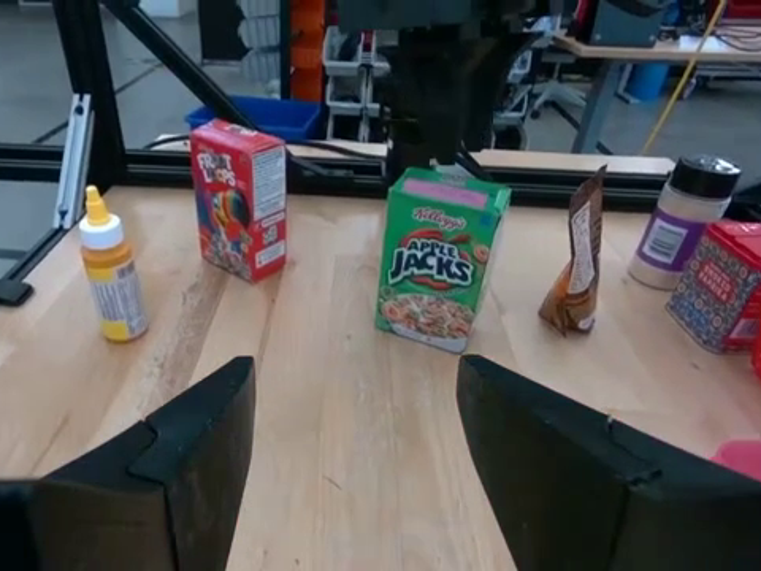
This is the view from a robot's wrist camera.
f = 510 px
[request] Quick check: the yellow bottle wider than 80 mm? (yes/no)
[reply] no
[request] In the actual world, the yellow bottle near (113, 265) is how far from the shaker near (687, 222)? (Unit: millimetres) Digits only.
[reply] 456
